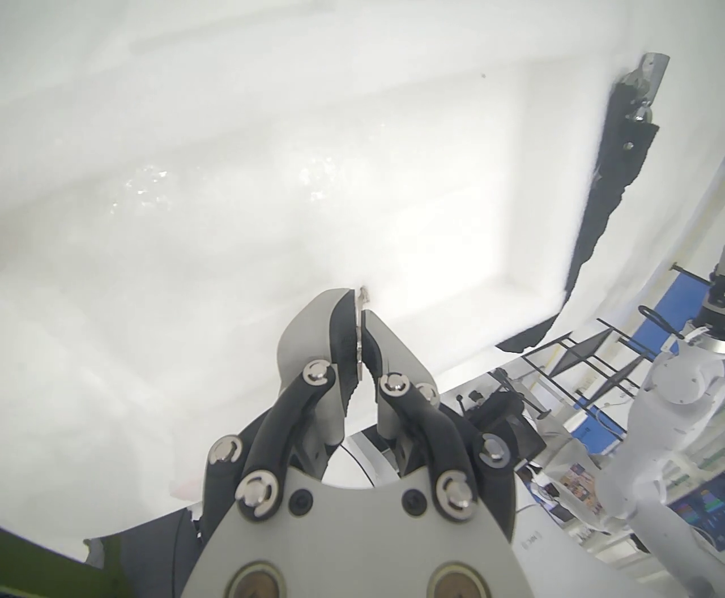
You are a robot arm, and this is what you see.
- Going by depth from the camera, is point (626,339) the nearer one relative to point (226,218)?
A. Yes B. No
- B
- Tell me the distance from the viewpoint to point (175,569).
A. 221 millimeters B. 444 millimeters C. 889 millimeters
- B
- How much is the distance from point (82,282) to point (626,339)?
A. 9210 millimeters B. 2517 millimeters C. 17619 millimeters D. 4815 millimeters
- D
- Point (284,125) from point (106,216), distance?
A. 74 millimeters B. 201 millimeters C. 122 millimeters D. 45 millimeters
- A
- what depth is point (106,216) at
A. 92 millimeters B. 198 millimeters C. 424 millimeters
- A
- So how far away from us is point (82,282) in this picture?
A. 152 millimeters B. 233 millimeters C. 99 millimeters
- C
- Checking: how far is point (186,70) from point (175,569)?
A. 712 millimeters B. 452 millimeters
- A
